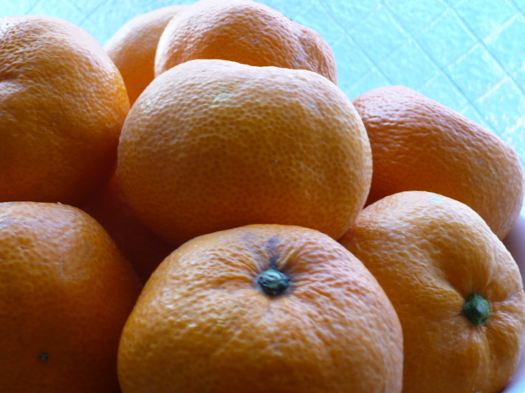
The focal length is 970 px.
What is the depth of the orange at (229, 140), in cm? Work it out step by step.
Edges: (118, 153), (372, 153)
Real span ~ 7.2 cm
Apparent span = 372 - 118 = 254 px
Depth = focal length * real span / apparent span = 970 * 7.2 / 254 = 27.5 cm
